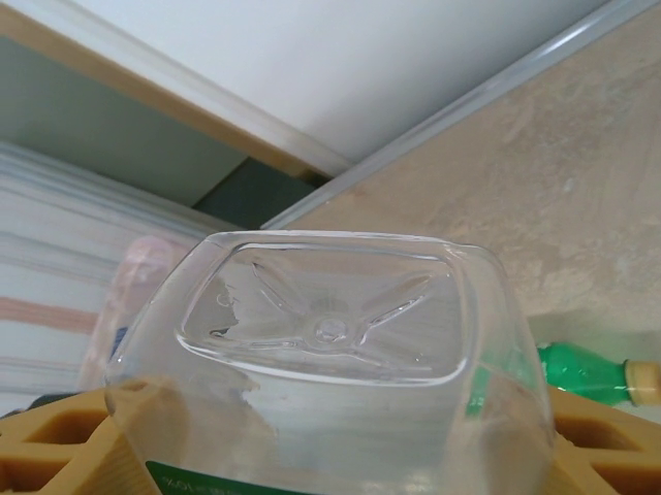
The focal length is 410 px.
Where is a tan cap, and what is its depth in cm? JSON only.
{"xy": [643, 373], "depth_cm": 28.4}
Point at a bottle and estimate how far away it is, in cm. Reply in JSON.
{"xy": [574, 370], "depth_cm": 31.2}
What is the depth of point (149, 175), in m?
2.971
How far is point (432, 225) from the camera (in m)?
0.533
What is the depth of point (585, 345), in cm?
35.2
